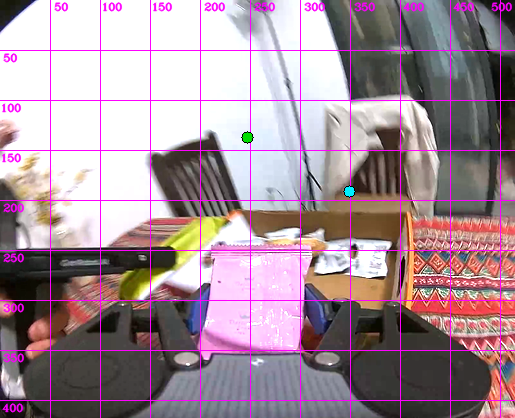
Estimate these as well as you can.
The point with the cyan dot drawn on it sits 1.101m from the camera.
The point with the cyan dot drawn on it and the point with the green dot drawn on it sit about 0.670m from each other.
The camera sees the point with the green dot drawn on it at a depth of 1.329m.
